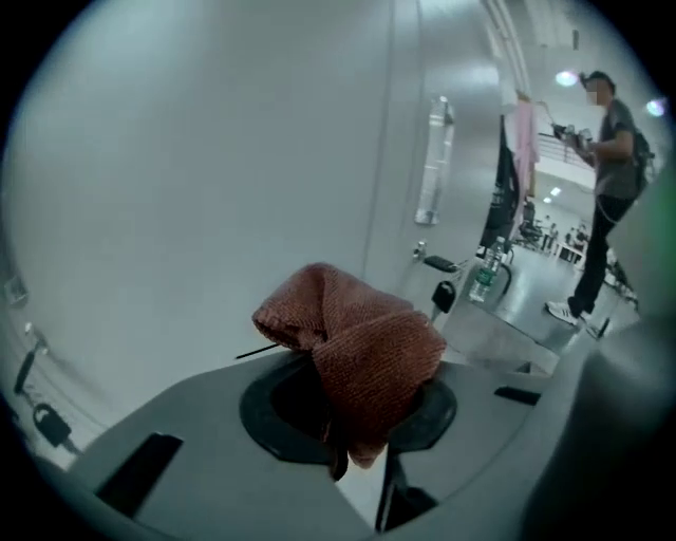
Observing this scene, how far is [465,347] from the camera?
676 mm

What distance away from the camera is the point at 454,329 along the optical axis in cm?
71.5

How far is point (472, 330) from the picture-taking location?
63.9 cm

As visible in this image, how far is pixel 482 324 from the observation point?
60.0cm
